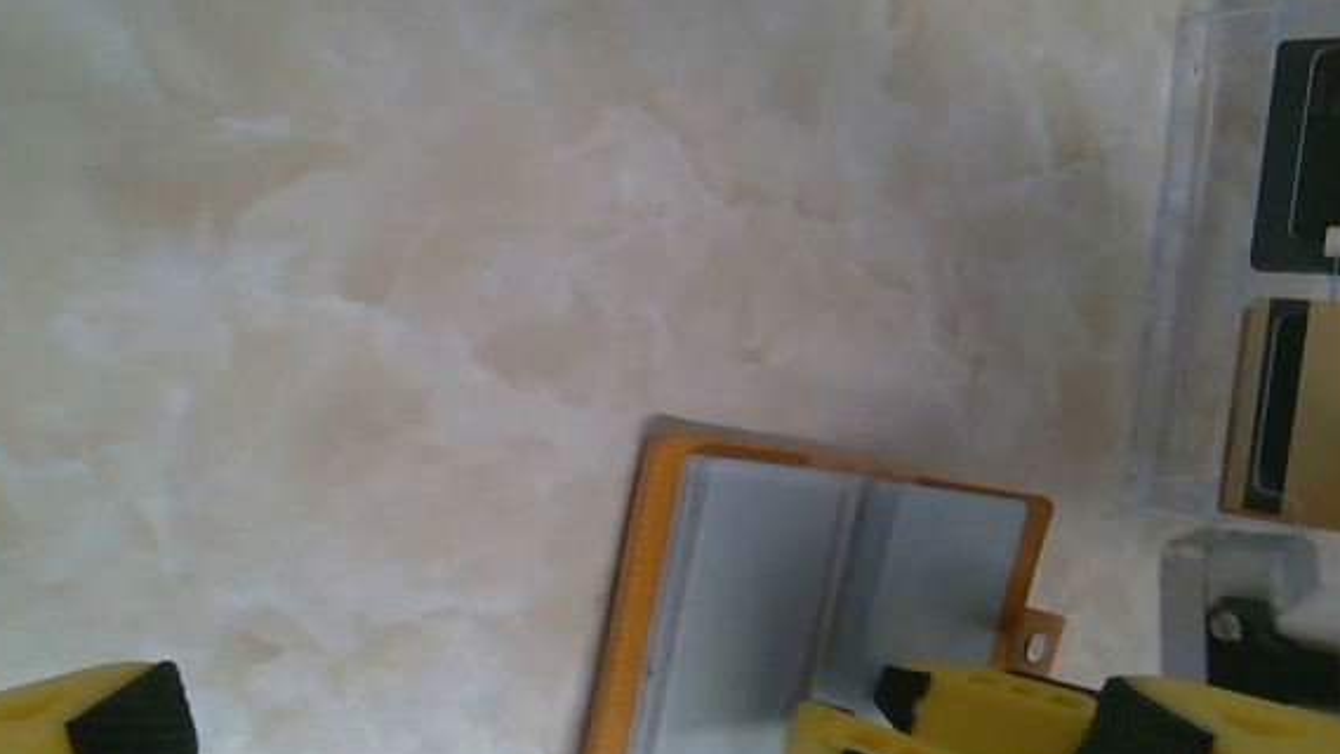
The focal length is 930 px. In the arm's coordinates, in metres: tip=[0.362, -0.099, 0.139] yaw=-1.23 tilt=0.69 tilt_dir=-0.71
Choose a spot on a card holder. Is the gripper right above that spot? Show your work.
Card holder: pixel (766, 618)
Spot straight below the gripper: (294, 472)
Gap right in the picture ≈ 0.125 m
Gap up in the picture ≈ -0.056 m
Picture right, in the arm's axes = (cos(yaw), sin(yaw)) = (cos(-1.23), sin(-1.23)) = (0.334, -0.942)
Picture up, in the arm's axes = (-sin(yaw), cos(yaw)) = (0.942, 0.334)
Move = gap right × picture right + gap up × picture up = 0.125 × (0.334, -0.942) + (-0.056) × (0.942, 0.334) = (-0.011, -0.136) m
Target = tip + move = (0.362, -0.099) + (-0.011, -0.136) = (0.351, -0.235) m
Length of the move = √((-0.011)² + (-0.136)²) = 0.136 m
Lined up (within 0.02 m)? 0.136 ≥ 0.02, so no
